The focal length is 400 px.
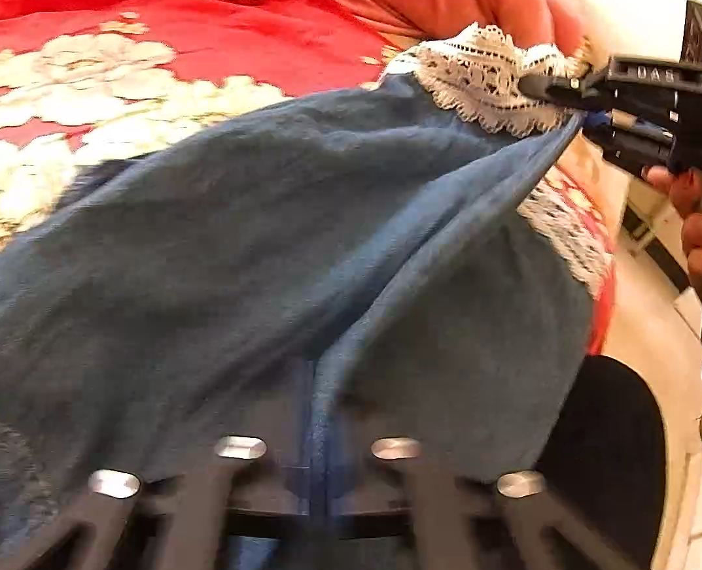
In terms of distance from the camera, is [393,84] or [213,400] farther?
[393,84]

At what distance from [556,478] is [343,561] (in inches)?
5.24

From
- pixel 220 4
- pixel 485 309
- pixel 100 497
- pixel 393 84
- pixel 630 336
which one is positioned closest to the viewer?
pixel 100 497

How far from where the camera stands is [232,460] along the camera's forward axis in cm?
7.3

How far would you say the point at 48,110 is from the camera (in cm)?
18.4

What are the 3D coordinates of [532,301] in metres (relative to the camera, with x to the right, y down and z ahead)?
(0.095, 0.009, 0.195)

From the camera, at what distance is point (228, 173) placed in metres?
0.141

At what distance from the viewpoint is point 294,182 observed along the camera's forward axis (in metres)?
0.153

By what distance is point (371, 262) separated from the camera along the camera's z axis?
0.144 meters

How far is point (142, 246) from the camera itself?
12.0cm

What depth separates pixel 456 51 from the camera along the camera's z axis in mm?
218

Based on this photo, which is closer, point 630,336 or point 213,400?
point 213,400

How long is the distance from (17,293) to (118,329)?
0.037 m

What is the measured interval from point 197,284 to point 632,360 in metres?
1.494

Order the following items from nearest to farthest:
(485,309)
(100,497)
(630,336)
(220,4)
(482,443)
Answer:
(100,497), (482,443), (485,309), (220,4), (630,336)

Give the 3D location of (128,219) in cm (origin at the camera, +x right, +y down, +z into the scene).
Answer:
(-7.4, -2.2, 12.0)

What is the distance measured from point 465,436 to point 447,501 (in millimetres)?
82

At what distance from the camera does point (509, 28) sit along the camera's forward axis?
49.3 cm

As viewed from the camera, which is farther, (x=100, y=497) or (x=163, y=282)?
(x=163, y=282)

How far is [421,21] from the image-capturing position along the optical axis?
50.7 cm

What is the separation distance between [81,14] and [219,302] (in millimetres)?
396

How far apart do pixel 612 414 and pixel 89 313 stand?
26.4 cm

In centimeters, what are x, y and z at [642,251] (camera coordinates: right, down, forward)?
(149.4, -15.7, 165.9)
